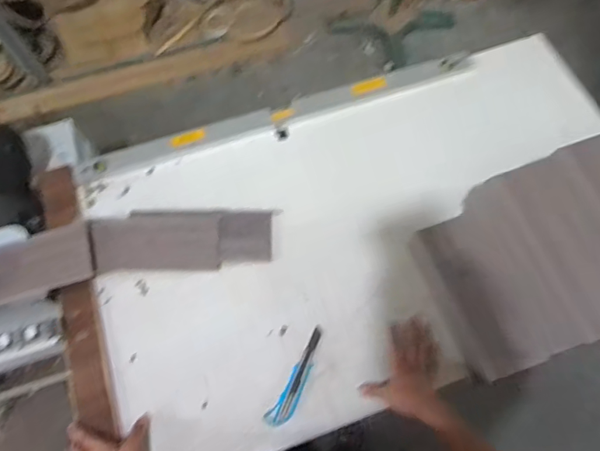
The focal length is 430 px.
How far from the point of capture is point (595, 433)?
1.570 metres

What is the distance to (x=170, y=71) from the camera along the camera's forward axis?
2.023 metres

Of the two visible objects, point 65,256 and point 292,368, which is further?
point 65,256

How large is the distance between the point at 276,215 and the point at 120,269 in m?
0.341

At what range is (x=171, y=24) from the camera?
6.742 feet

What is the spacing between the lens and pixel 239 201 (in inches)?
40.75

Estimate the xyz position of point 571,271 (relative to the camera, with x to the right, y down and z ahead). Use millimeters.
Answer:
(454, 77, 722)

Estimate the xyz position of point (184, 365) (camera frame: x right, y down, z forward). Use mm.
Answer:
(-224, 272, 838)

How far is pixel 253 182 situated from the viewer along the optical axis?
103.4cm

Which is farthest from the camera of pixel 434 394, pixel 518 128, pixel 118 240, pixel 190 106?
pixel 190 106

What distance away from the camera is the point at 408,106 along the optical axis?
3.393ft

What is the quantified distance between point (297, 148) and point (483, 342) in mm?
580

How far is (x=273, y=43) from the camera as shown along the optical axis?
211.2 cm

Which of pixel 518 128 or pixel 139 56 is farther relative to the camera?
pixel 139 56

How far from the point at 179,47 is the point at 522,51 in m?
1.535

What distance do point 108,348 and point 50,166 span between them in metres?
0.663

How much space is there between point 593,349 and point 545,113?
112.2 cm

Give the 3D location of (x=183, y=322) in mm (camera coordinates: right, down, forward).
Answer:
(-234, 196, 870)

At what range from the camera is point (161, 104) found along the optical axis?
6.683 feet

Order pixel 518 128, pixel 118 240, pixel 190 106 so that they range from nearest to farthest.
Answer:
pixel 118 240 → pixel 518 128 → pixel 190 106

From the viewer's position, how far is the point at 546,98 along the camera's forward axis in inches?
40.83

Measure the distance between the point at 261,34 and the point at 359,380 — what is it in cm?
174.5

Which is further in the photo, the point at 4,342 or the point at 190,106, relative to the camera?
the point at 190,106
